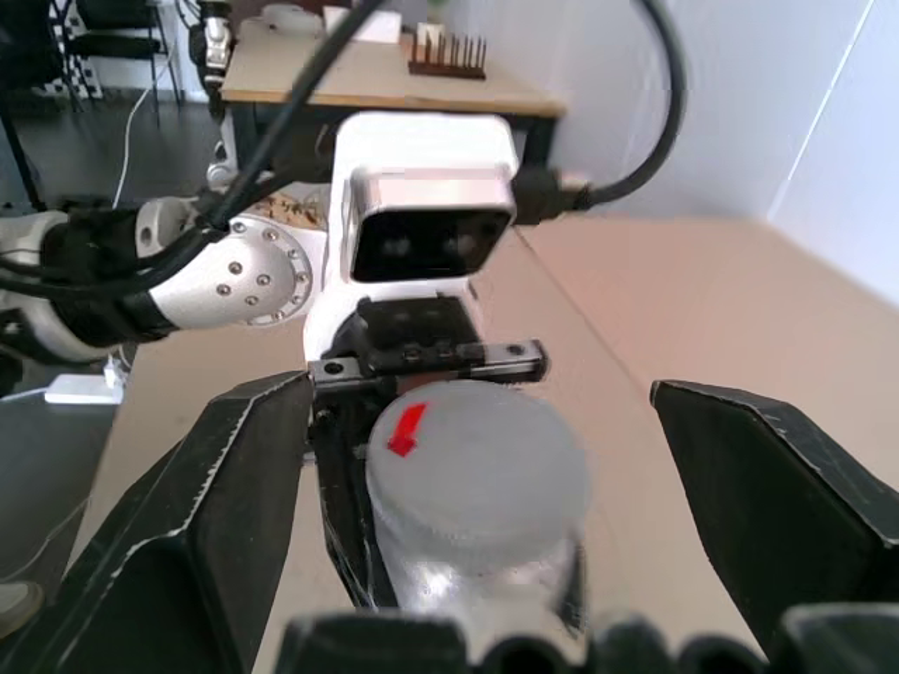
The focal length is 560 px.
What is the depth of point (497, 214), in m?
0.146
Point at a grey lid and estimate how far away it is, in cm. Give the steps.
Pixel: (488, 492)
Edges: (369, 453), (588, 496)
Apparent size = sqrt((588 - 369)**2 + (496 - 453)**2) = 223 px
True size ~ 4.5 cm
Distance from the camera = focal length * true size / apparent size = 560 * 4.5 / 223 = 11.3 cm
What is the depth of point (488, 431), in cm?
12.0
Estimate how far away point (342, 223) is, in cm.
15.6
